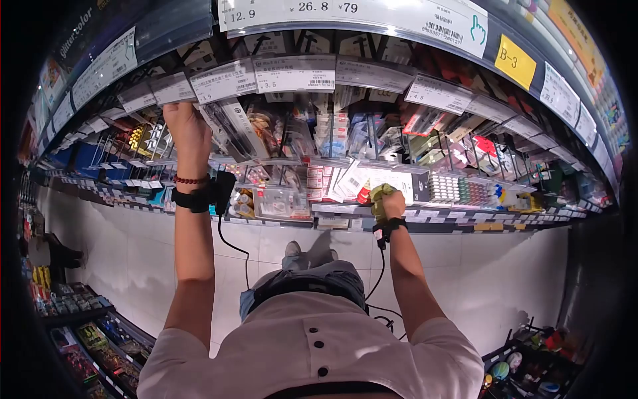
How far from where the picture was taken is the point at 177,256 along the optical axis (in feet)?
0.853

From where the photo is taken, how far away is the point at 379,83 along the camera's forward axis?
0.602ft

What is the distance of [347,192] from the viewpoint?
0.674 meters

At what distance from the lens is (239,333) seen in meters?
0.216

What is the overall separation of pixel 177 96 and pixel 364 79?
0.218m

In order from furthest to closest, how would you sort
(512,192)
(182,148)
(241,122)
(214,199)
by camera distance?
(512,192), (214,199), (241,122), (182,148)

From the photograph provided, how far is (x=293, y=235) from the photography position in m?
1.320

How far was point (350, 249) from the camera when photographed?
1.308 m

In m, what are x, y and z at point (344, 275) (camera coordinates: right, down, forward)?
(0.047, 0.185, 0.476)

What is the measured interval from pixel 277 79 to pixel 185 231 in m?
0.246

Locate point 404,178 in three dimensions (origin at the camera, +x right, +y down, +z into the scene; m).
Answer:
(0.282, -0.074, 0.684)

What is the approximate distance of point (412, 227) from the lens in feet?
3.980

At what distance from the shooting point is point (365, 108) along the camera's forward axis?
0.526 meters

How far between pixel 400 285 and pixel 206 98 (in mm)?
455

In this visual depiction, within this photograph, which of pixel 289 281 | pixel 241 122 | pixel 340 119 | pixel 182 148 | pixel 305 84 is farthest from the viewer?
pixel 340 119

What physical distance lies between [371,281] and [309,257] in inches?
17.59

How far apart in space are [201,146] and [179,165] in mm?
40

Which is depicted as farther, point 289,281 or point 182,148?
point 289,281

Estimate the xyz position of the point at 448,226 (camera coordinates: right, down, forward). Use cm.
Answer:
(82.2, 17.8, 117.8)

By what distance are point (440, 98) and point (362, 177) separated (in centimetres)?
50.3

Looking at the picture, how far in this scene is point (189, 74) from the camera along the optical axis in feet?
0.516

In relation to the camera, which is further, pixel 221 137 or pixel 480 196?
pixel 480 196

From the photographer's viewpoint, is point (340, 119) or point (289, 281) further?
point (340, 119)
